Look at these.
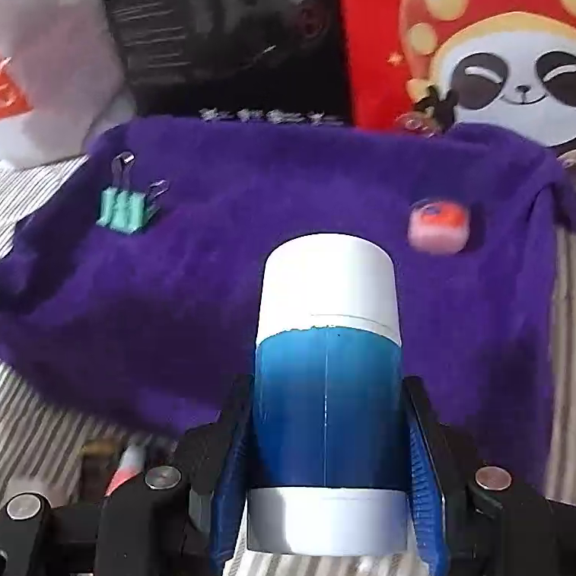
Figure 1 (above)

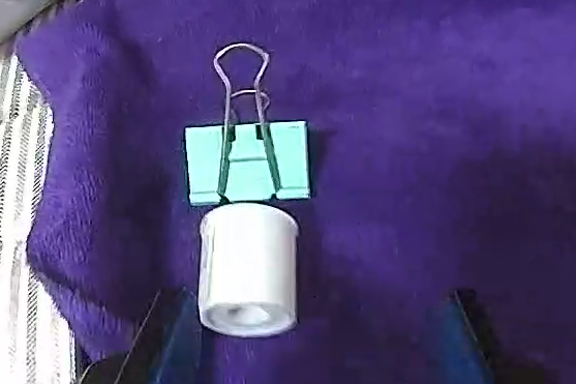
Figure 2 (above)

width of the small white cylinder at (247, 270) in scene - 28 millimetres
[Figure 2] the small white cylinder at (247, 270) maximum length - 42 millimetres
